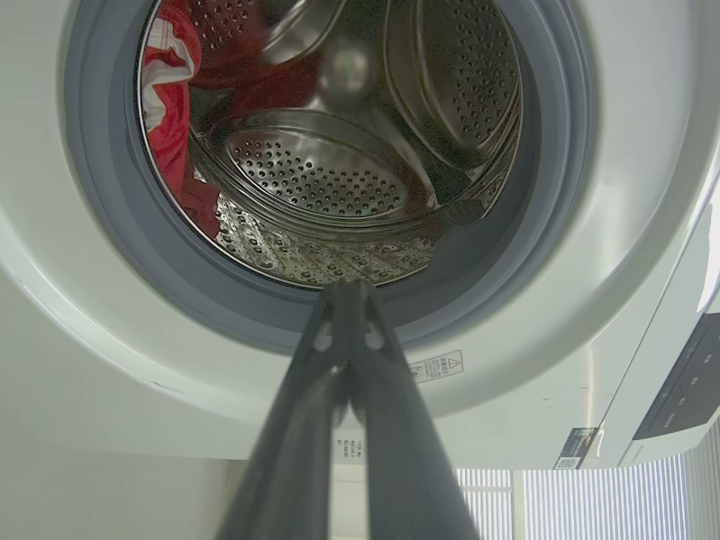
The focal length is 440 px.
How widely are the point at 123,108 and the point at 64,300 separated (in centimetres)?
16.4

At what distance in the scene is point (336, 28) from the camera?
0.580m

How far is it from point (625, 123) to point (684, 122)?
3.3 cm

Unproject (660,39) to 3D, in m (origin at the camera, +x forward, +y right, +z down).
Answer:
(0.240, 0.166, -0.128)

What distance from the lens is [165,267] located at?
13.53 inches

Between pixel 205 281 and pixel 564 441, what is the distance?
0.355 meters

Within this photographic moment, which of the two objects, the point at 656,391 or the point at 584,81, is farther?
the point at 656,391

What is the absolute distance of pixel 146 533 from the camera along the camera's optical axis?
38.89 inches

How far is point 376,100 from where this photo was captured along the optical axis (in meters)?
0.633

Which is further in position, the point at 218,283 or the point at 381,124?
the point at 381,124

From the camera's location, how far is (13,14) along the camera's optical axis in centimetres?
24.8

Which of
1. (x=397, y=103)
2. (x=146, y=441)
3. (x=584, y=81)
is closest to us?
(x=584, y=81)

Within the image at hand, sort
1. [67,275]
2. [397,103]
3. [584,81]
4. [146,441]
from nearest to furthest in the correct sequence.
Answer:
[584,81] → [67,275] → [146,441] → [397,103]

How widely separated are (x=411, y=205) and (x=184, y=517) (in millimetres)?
1041

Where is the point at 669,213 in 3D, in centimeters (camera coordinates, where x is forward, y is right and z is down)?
(28.6, 20.1, -3.7)

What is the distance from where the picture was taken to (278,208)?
73.4cm

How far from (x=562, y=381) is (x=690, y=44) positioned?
0.830 ft

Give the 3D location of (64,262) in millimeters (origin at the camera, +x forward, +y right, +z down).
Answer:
(347, -234, -6)

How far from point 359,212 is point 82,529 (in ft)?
2.445

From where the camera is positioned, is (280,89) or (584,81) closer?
(584,81)

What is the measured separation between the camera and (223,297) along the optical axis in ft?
1.228

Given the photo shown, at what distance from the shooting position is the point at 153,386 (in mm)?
393

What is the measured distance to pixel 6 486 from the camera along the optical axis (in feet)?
1.986
